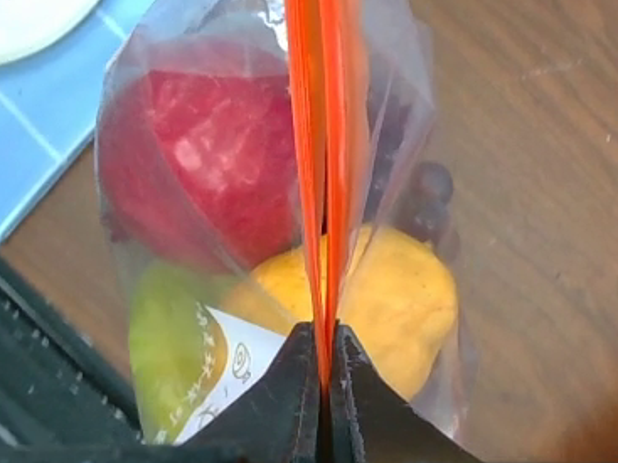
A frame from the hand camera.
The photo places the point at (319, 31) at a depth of 0.122 meters.
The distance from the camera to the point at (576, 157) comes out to 0.424 meters.
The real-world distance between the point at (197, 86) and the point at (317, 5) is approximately 0.094 meters.
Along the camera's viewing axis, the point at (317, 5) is 0.122 meters out.
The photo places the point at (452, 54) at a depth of 0.424 meters.
